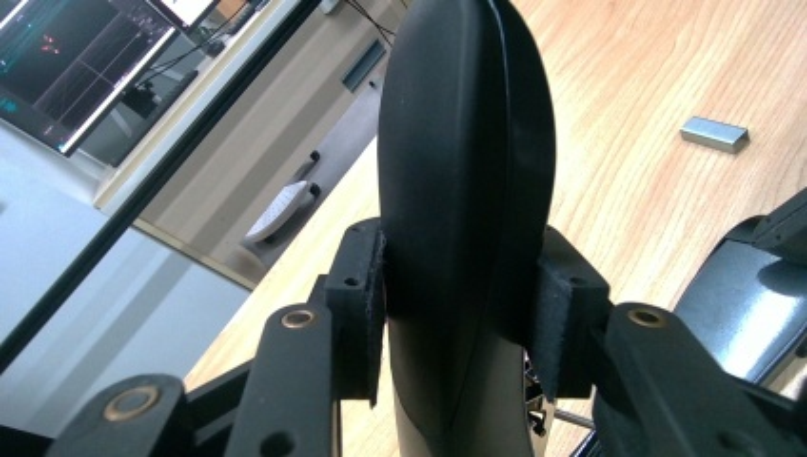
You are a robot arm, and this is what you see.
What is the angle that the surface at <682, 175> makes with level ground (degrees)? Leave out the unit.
0

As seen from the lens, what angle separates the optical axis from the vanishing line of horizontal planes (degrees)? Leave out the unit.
36

